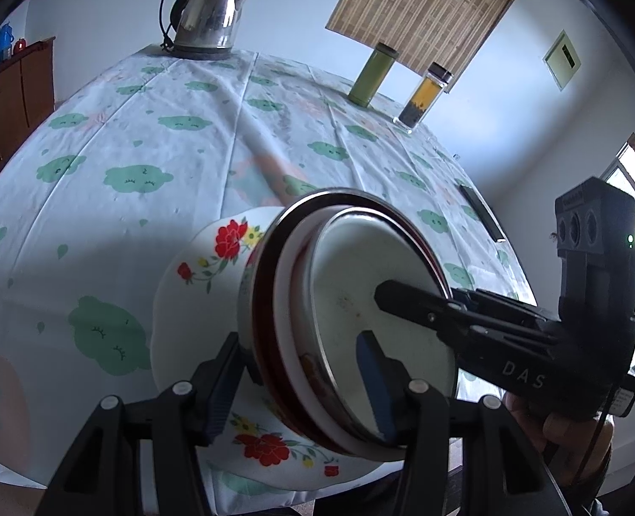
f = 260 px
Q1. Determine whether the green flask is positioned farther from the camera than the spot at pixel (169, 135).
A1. yep

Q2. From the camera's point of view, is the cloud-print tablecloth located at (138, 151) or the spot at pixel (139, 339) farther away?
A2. The cloud-print tablecloth located at (138, 151).

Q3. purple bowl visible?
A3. nope

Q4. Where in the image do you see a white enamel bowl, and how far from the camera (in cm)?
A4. (372, 269), 14.4 centimetres

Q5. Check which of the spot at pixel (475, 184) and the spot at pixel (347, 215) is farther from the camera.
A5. Farther: the spot at pixel (475, 184)

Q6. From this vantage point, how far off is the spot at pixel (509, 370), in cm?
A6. The camera is 7.3 centimetres from the spot at pixel (509, 370).

